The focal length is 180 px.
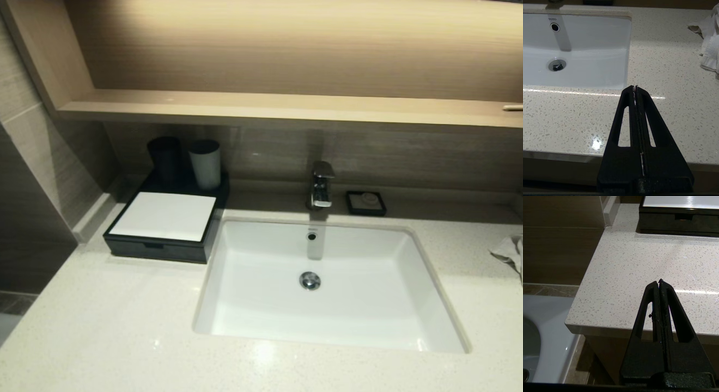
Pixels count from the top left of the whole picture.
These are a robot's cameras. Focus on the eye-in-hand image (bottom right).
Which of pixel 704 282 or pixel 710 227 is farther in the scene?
pixel 710 227

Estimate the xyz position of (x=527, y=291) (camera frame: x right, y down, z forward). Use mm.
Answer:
(-358, -9, 742)

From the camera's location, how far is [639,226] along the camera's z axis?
488mm

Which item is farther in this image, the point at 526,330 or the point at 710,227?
the point at 526,330

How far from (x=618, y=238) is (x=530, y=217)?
0.26 m

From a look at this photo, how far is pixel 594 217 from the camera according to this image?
19.17 inches

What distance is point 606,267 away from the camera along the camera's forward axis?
0.40 metres

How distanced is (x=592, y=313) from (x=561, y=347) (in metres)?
0.28

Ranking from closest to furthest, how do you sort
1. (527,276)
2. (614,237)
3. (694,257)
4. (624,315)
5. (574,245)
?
(624,315), (694,257), (614,237), (574,245), (527,276)

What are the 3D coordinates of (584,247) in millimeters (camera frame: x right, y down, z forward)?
(-111, -145, 571)

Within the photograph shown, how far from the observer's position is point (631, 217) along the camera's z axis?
0.53 meters

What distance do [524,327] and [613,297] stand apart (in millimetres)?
553

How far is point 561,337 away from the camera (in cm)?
56.2

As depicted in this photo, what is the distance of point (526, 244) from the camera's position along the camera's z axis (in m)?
0.61

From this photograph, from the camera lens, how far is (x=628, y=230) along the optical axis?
48.1cm

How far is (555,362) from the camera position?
1.687 feet

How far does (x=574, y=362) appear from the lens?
538mm

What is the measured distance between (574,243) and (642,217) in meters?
0.24

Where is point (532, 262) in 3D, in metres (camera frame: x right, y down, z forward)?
(-0.313, -0.110, 0.677)

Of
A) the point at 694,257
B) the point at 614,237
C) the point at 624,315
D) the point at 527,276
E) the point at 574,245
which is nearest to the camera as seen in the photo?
the point at 624,315

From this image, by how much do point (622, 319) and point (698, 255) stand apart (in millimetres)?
233

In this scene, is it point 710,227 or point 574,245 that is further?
point 574,245

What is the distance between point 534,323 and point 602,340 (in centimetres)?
36.1
